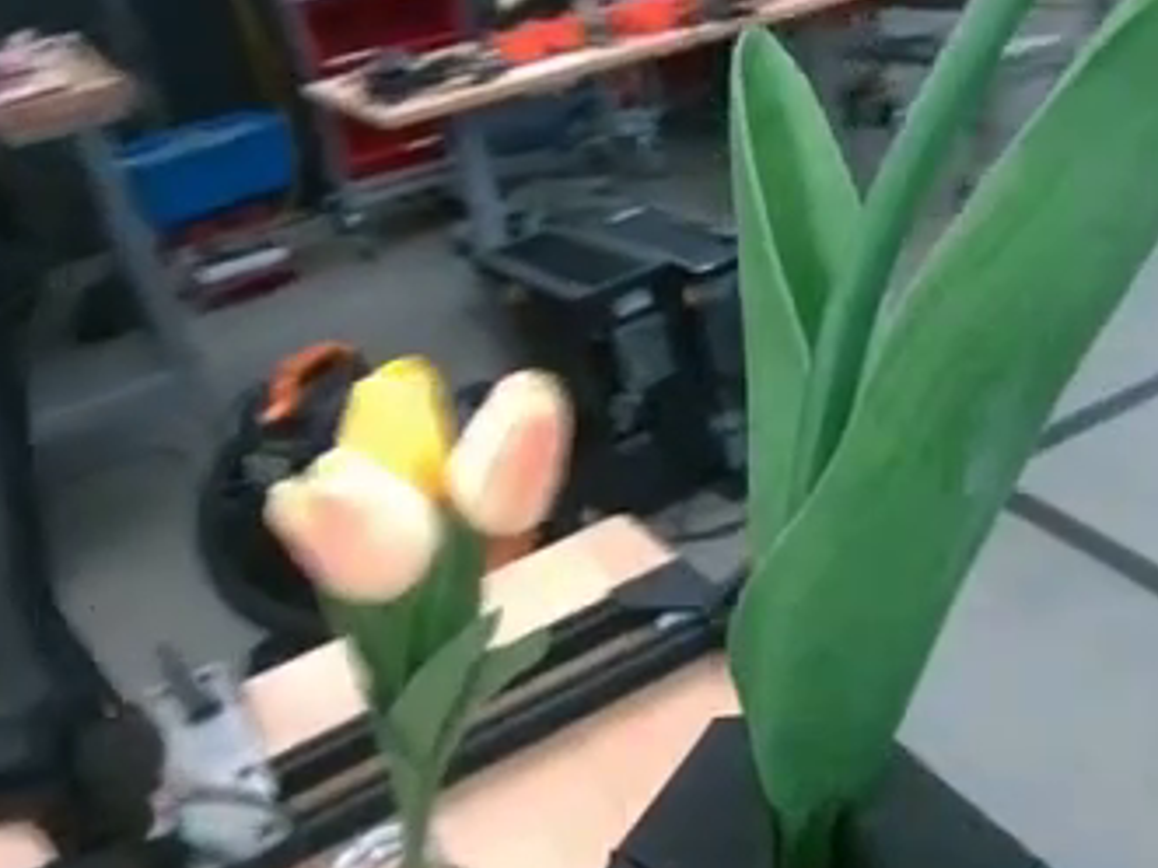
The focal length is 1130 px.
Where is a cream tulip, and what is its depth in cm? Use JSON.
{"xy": [509, 460], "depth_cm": 32.0}
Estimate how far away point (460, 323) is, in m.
3.485
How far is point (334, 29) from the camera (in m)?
3.754
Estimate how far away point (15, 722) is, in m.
0.510
